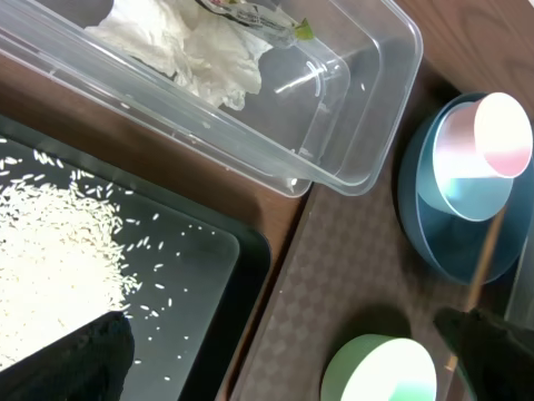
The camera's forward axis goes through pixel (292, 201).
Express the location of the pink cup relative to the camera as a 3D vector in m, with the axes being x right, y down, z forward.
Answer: (0.174, -0.058, 0.327)
